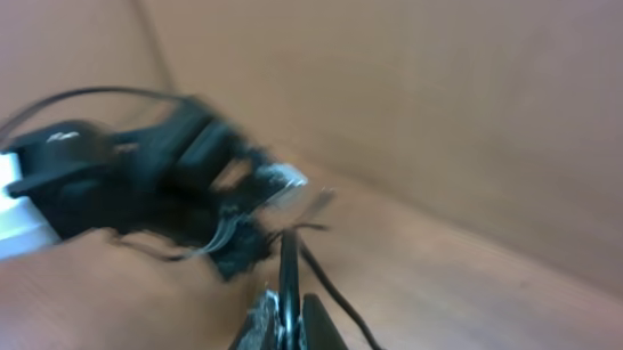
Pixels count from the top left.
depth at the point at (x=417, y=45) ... 49.5 cm.
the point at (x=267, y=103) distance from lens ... 79.2 cm.
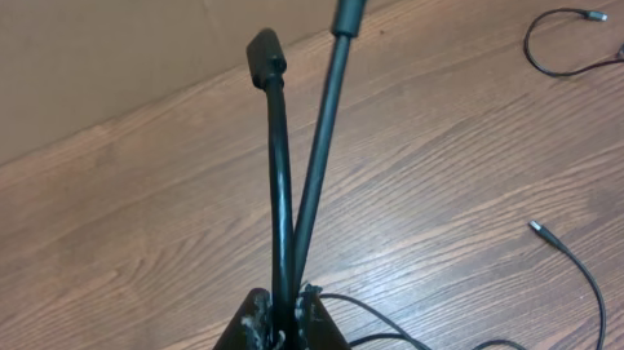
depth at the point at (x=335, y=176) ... 59.4 cm.
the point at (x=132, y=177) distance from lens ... 62.5 cm.
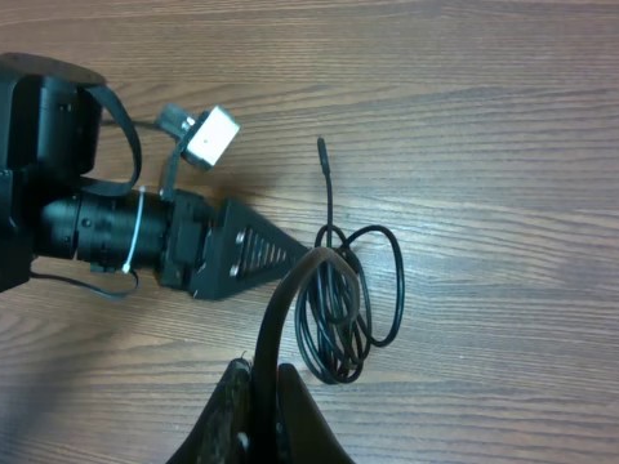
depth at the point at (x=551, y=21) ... 43.6 cm.
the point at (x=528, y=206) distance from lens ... 40.5 cm.
